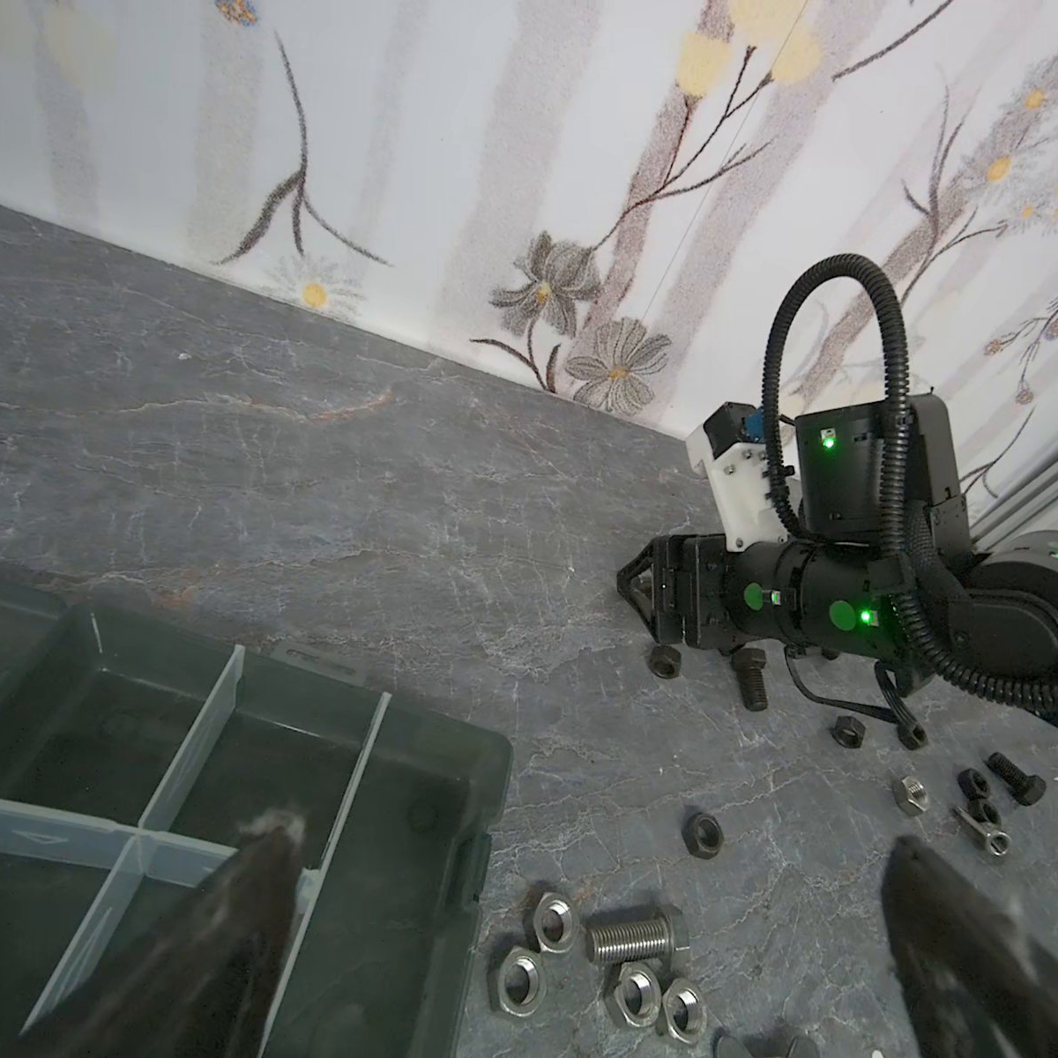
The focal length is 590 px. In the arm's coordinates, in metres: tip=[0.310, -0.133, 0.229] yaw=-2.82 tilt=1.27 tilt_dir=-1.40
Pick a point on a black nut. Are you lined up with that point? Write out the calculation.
Black nut: at (704, 834)
Where the gripper would land, going straight down: (338, 1030)
Error right in the image ≈ 0.189 m
Error up in the image ≈ 0.094 m
Image right, in the arm's axes = (cos(yaw), sin(yaw)) = (cos(-2.82), sin(-2.82)) = (-0.949, -0.316)
Image up, in the arm's axes = (-sin(yaw), cos(yaw)) = (0.316, -0.949)
Move = error right × image right + error up × image up = 0.189 × (-0.949, -0.316) + 0.094 × (0.316, -0.949) = (-0.150, -0.149) m
Goal = tip + move = (0.310, -0.133) + (-0.150, -0.149) = (0.160, -0.282) m
Distance to move = √((-0.150)² + (-0.149)²) = 0.211 m
Lined up (within 0.02 m)? 0.211 ≥ 0.02, so no
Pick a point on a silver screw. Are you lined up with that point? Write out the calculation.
Silver screw: at (636, 940)
Where the gripper would land, going straight down: (338, 1030)
Error right in the image ≈ 0.131 m
Error up in the image ≈ 0.036 m
Image right, in the arm's axes = (cos(yaw), sin(yaw)) = (cos(-2.82), sin(-2.82)) = (-0.949, -0.316)
Image up, in the arm's axes = (-sin(yaw), cos(yaw)) = (0.316, -0.949)
Move = error right × image right + error up × image up = 0.131 × (-0.949, -0.316) + 0.036 × (0.316, -0.949) = (-0.113, -0.076) m
Goal = tip + move = (0.310, -0.133) + (-0.113, -0.076) = (0.197, -0.209) m
Distance to move = √((-0.113)² + (-0.076)²) = 0.136 m
Lined up (within 0.02 m)? 0.136 ≥ 0.02, so no
